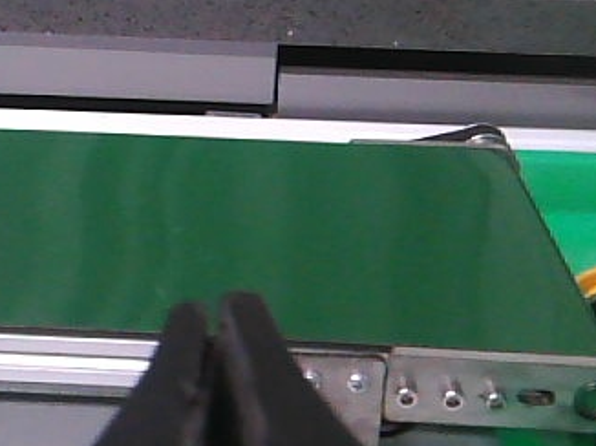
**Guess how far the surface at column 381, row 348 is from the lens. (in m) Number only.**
0.313

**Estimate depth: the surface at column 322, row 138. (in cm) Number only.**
60.6

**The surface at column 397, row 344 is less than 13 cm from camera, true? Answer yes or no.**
no

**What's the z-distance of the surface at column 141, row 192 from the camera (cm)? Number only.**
38.8

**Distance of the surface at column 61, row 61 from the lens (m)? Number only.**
0.604

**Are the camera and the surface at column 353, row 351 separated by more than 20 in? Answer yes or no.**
no

